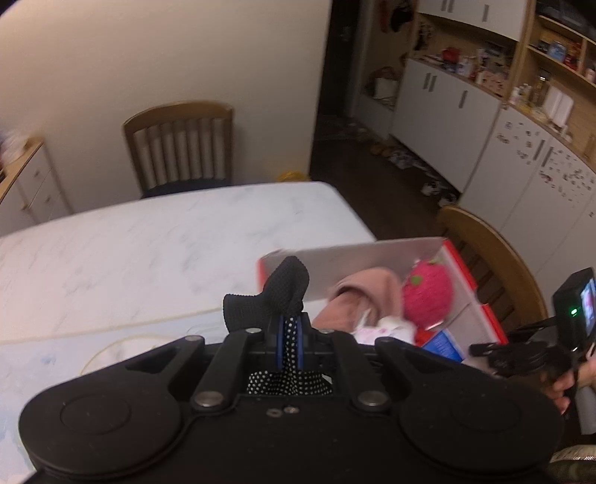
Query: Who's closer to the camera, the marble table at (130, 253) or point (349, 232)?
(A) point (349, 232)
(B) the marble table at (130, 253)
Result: (B)
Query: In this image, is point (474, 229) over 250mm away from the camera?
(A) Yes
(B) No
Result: (A)
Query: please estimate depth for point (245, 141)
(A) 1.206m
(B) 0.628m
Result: (A)
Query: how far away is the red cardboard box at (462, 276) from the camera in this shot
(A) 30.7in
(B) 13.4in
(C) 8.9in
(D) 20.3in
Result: (B)
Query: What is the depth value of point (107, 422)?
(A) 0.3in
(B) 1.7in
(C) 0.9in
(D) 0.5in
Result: (B)
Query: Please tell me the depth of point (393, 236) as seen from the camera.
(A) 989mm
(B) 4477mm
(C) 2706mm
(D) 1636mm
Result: (D)
